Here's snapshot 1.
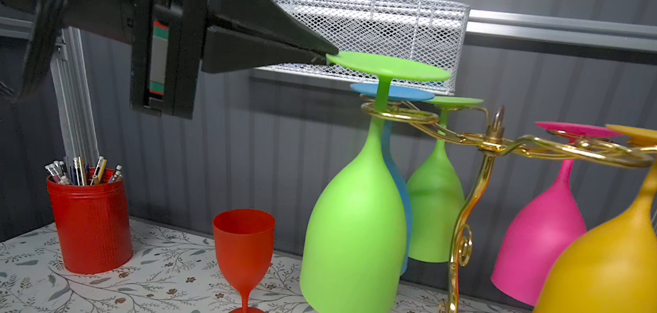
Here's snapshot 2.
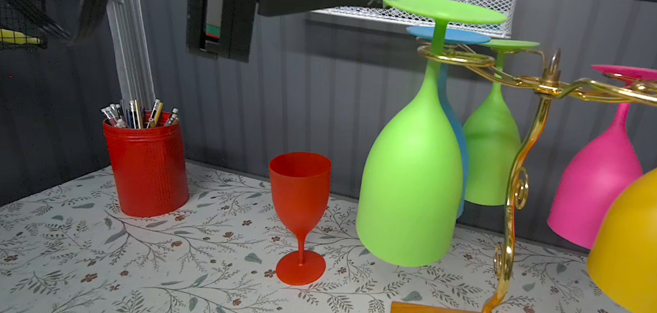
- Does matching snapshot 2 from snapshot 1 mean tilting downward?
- Yes.
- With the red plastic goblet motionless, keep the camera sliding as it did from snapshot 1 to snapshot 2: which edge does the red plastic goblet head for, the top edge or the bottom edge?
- The top edge.
